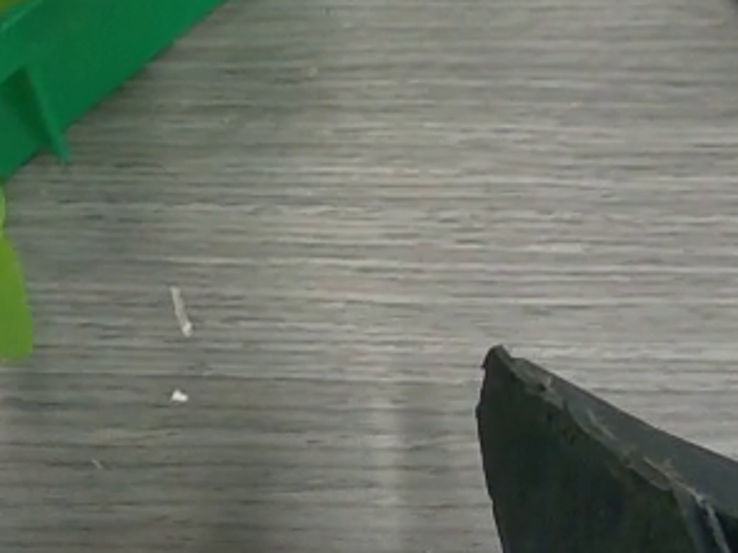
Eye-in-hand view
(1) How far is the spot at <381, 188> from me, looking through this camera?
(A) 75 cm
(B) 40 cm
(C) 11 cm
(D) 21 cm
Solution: D
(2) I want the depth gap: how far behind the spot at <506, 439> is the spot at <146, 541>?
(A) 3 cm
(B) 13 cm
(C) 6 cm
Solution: A
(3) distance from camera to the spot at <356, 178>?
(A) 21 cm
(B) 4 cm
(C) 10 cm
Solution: A
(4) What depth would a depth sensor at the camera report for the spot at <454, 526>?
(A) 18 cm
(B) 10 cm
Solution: A
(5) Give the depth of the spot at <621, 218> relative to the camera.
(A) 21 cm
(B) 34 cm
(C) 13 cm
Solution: A
